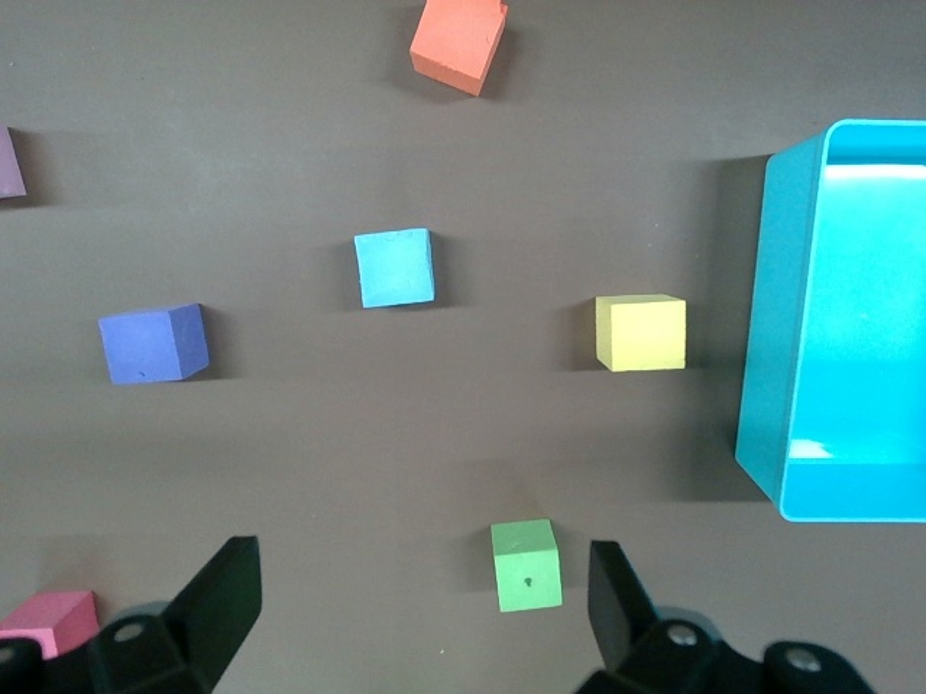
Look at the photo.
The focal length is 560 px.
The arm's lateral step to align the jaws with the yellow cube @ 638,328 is 16 centimeters right.
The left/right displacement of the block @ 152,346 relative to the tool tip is 26 centimeters left.
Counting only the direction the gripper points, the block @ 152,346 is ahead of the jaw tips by 32 centimeters.
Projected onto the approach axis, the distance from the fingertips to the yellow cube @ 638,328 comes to 32 centimeters.
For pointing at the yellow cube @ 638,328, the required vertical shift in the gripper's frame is up.
